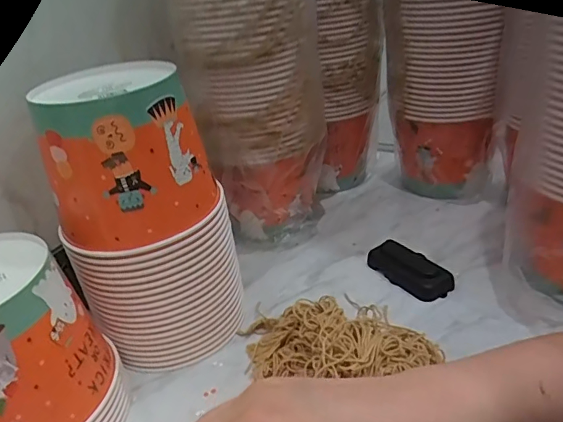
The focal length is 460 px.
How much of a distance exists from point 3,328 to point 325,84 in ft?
1.70

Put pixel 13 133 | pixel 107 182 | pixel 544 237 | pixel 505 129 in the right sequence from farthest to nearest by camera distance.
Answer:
1. pixel 505 129
2. pixel 13 133
3. pixel 544 237
4. pixel 107 182

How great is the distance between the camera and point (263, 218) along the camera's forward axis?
0.65m

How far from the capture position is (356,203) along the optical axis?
2.429 feet

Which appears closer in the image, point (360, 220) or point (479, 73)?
point (479, 73)

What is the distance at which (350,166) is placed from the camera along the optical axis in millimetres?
764

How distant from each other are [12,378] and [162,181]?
188 mm

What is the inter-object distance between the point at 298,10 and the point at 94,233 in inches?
13.77

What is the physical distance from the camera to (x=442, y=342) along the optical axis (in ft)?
1.56

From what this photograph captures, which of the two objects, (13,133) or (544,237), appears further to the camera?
(13,133)

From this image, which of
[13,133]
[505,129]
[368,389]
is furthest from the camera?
[505,129]

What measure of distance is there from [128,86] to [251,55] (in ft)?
0.51

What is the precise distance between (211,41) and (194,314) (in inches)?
11.70

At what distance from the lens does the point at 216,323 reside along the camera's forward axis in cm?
48.8

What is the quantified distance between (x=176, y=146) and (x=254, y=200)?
223 millimetres

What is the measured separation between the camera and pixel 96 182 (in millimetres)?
389

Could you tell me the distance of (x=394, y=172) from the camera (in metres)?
0.80

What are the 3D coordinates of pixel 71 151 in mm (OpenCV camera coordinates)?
(-172, -49, 379)

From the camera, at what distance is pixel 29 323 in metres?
0.34

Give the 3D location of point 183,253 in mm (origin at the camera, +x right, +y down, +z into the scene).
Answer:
(-92, 40, 435)

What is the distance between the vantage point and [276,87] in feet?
1.84

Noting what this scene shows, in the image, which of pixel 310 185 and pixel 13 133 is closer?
pixel 13 133

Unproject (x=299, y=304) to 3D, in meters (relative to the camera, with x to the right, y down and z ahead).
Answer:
(0.018, 0.095, 0.471)
